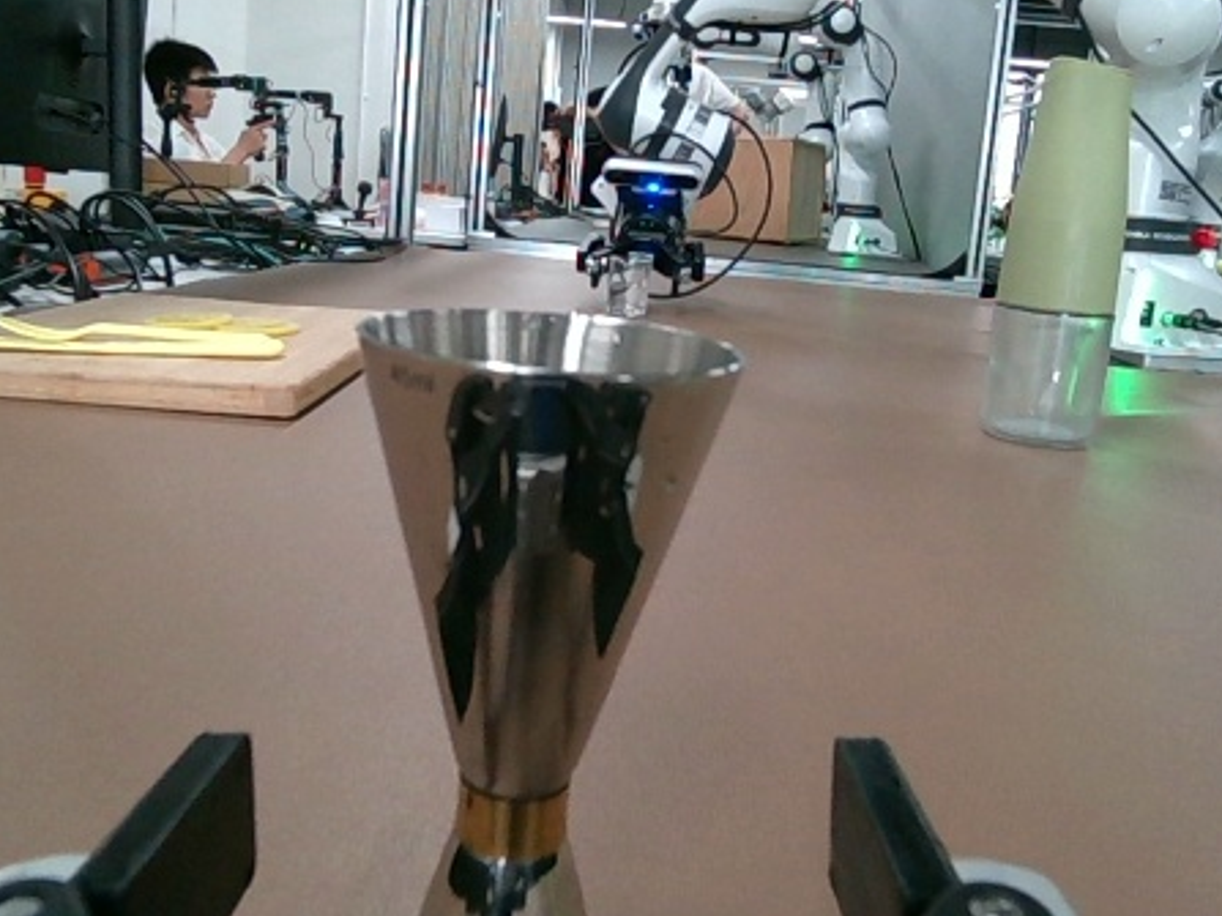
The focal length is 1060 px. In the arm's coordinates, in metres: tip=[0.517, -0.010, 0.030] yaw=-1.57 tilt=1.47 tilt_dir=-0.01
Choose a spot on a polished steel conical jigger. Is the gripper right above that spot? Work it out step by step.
Polished steel conical jigger: at (545, 433)
Where the gripper would land: (548, 763)
Error right in the image ≈ -0.001 m
Error up in the image ≈ -0.045 m (measured parallel to the ground, though from here the point appears above the landing spot)
Image right, in the arm's axes = (cos(yaw), sin(yaw)) = (cos(-1.57), sin(-1.57)) = (0.001, -1.000)
Image up, in the arm's axes = (-sin(yaw), cos(yaw)) = (1.000, 0.001)
Move = error right × image right + error up × image up = -0.001 × (0.001, -1.000) + (-0.045) × (1.000, 0.001) = (-0.045, 0.001) m
New position = tip + move = (0.517, -0.010) + (-0.045, 0.001) = (0.472, -0.009) m
Length of the move = √((-0.045)² + 0.001²) = 0.045 m
Lined up (within 0.02 m)? 0.045 ≥ 0.02, so no
